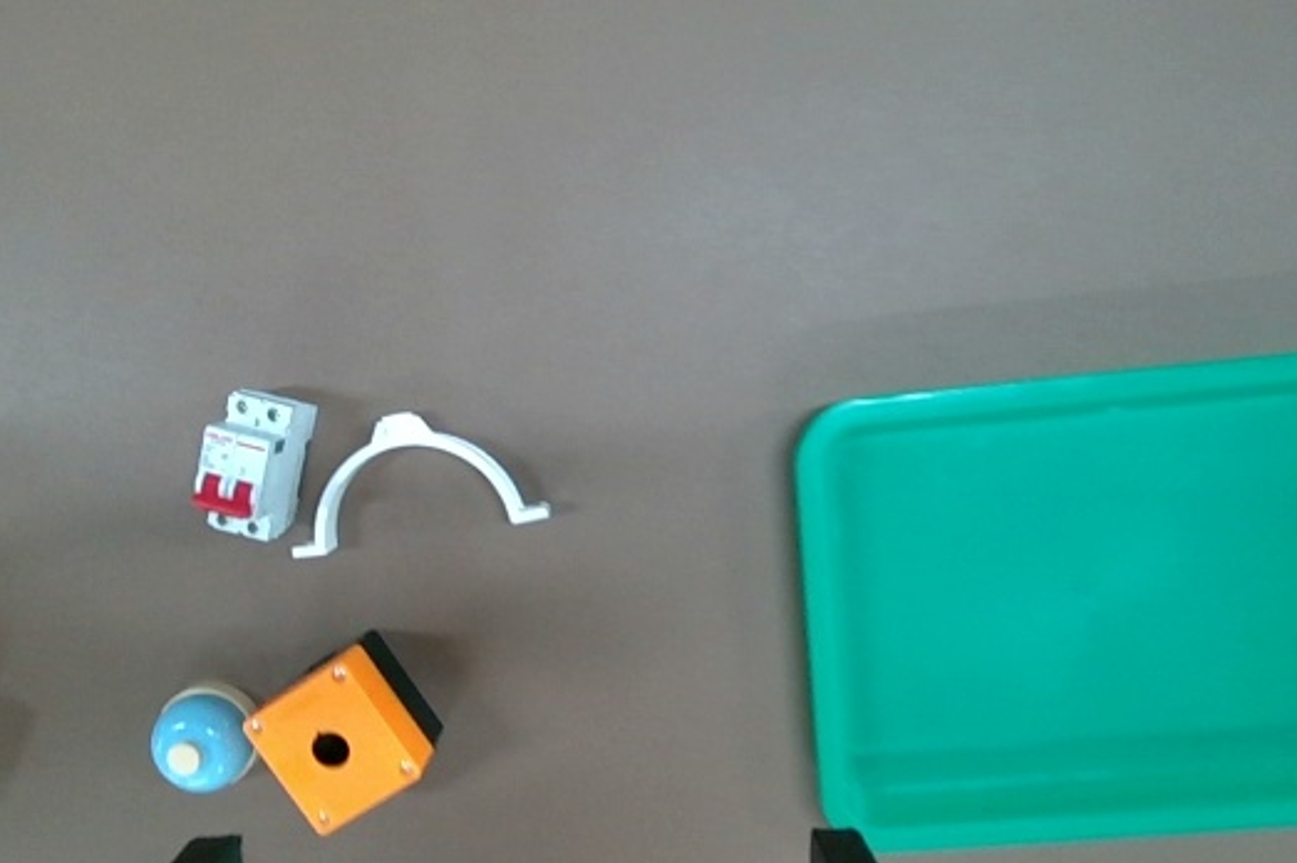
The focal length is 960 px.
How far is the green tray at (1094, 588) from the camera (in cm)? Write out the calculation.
Actual span ≈ 26.3 cm
Edges: (1084, 374), (1115, 835)
Apparent span = √((1115 - 1084)² + (835 - 374)²) = 462 px
Depth = focal length · actual span / apparent span = 960 · 26.3 / 462 = 54.6 cm
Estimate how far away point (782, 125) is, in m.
0.515
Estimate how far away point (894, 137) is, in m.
0.512
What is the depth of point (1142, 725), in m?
0.556
